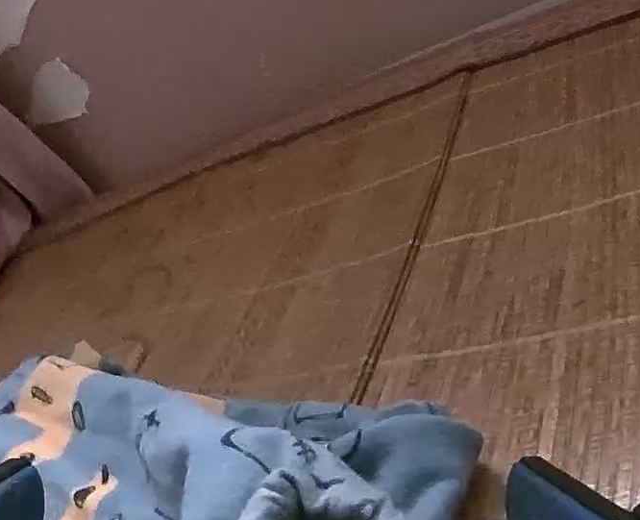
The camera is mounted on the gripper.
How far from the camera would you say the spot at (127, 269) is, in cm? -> I'd say 44.7 cm.
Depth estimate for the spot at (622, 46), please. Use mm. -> Close to 320 mm.
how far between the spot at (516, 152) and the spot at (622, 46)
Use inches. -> Best guess: 3.6 in.
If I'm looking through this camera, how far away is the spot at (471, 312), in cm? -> The spot at (471, 312) sits about 23.0 cm away.
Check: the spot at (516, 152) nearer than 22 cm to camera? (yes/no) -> No.
